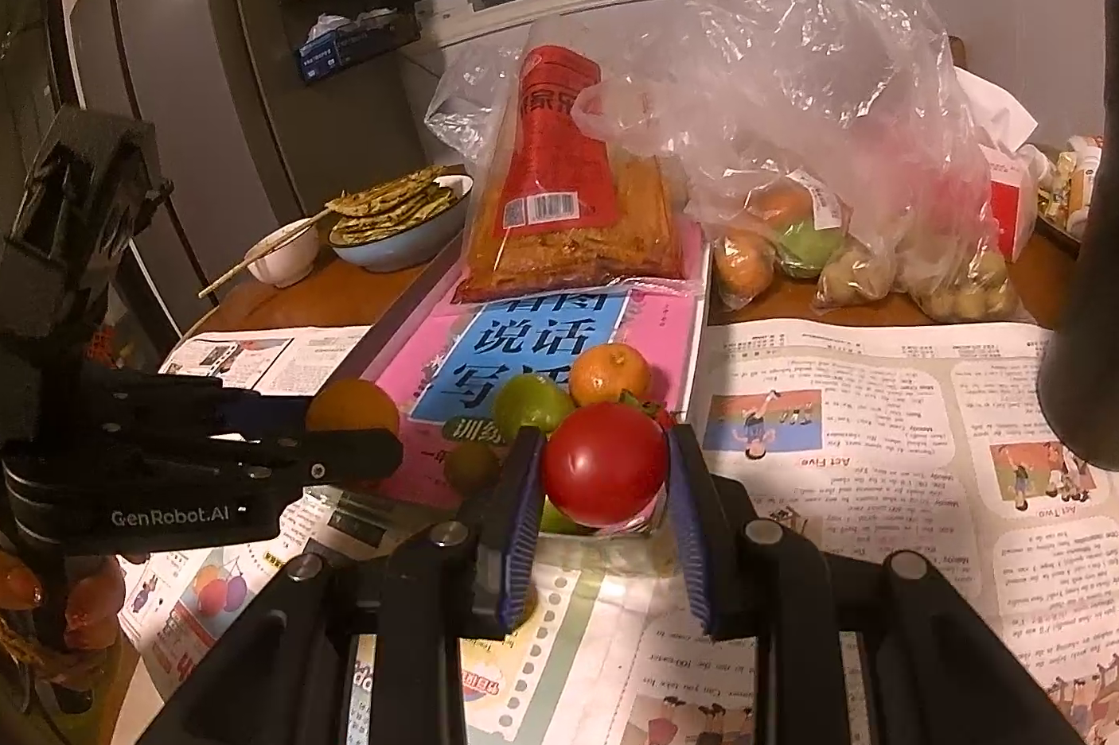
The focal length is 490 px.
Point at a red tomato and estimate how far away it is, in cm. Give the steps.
Pixel: (606, 455)
Endpoints: (564, 514), (644, 414)
Size in pixels = √((644 − 564)² + (514 − 414)²) = 128 px
Actual size ≈ 3.0 cm
Distance from the camera = focal length × actual size ÷ size in pixels = 490 × 3.0 ÷ 128 = 11.5 cm
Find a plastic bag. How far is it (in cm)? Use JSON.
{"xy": [805, 57], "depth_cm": 24.3}
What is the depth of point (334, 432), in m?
0.145
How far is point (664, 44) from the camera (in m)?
0.311
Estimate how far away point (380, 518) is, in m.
0.218
